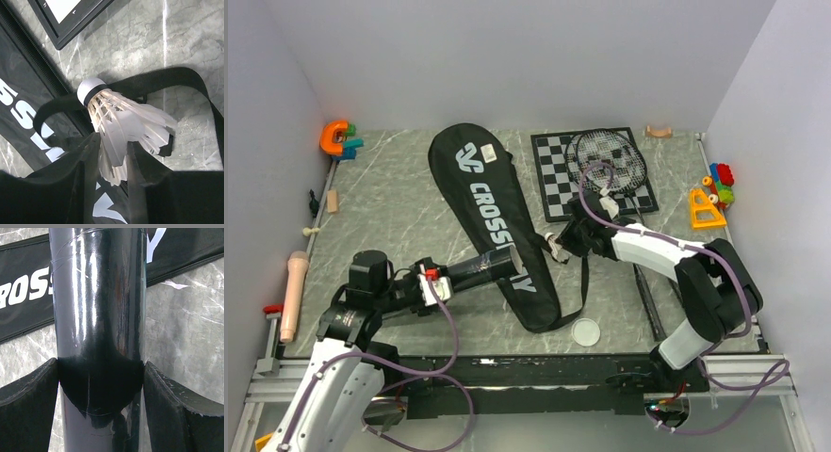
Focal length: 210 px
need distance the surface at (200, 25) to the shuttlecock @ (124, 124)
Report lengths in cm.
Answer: 8.0 centimeters
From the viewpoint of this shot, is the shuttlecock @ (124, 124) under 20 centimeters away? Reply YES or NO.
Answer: YES
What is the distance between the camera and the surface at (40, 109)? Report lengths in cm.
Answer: 23.7 centimeters
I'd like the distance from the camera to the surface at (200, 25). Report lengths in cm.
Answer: 12.8 centimeters
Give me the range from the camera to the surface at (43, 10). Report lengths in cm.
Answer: 16.3 centimeters
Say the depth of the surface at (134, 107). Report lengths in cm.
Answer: 14.3 centimeters
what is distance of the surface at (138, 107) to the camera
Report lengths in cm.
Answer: 14.3 centimeters
